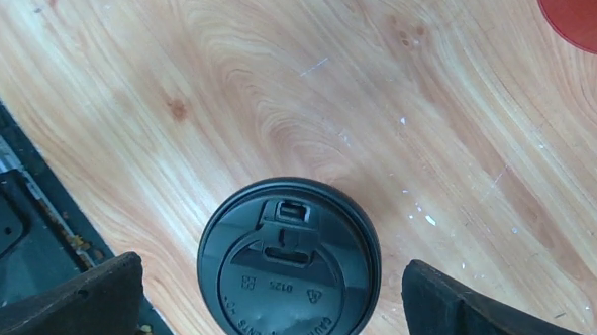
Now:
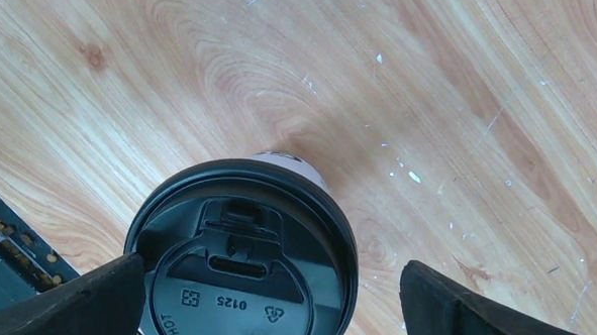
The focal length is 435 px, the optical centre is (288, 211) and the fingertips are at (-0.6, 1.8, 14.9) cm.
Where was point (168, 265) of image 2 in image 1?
[233, 254]
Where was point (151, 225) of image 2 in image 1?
[224, 219]
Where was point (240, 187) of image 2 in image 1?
[290, 193]
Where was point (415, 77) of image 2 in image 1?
[432, 137]
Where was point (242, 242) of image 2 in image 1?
[291, 235]
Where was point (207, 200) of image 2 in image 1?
[265, 201]
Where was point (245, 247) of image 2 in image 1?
[292, 239]
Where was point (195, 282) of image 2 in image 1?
[252, 268]
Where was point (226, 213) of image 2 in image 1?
[280, 211]
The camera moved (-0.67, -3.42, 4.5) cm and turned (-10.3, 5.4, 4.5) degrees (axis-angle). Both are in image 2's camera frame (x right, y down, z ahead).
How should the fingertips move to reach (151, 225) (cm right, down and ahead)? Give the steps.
Match in image 1: (224, 219)
Lens distortion: small
Corrected for the turn = (224, 219) rotated by (10.3, -5.4, -4.5) degrees = (178, 146)
Shift in y = 146 − 225 = -79 px
Pixels from centre = 146 − 211 = -65 px
Depth = (focal length × move down − pixels from centre × move ahead) / shift = (435 × (-3.42) − (-65) × 4.5) / (-79) = (-1487.7 − (-292.5)) / (-79) = -1195.2 / (-79) = 15.1 cm
Right of the camera = (x − centre x) × depth / focal length = (151 − 288) × 15.1 / 435 = -4.8 cm
Down from the camera = (y − centre y) × depth / focal length = (225 − 211) × 15.1 / 435 = 0.5 cm
From the fingertips = (right, down, depth) − fingertips = (-4.8, 0.5, 15.1) − (-0.6, 1.8, 14.9) = (-4.2, -1.3, 0.2) cm
Is that point where the fingertips would close? maybe
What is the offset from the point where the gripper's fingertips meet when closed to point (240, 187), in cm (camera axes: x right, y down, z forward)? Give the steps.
Match in image 1: (290, 193)
Lens distortion: small
Corrected for the turn = (290, 193) rotated by (10.3, -5.4, -4.5) degrees = (244, 115)
Shift in y = 115 − 187 = -72 px
Pixels from centre = 115 − 211 = -96 px
Depth = (focal length × move down − pixels from centre × move ahead) / shift = (435 × (-3.42) − (-96) × 4.5) / (-72) = (-1487.7 − (-432)) / (-72) = -1055.7 / (-72) = 14.7 cm
Right of the camera = (x − centre x) × depth / focal length = (240 − 288) × 14.7 / 435 = -1.6 cm
Down from the camera = (y − centre y) × depth / focal length = (187 − 211) × 14.7 / 435 = -0.8 cm
From the fingertips = (right, down, depth) − fingertips = (-1.6, -0.8, 14.7) − (-0.6, 1.8, 14.9) = (-1.0, -2.6, -0.2) cm
Is that point where the fingertips would close? no
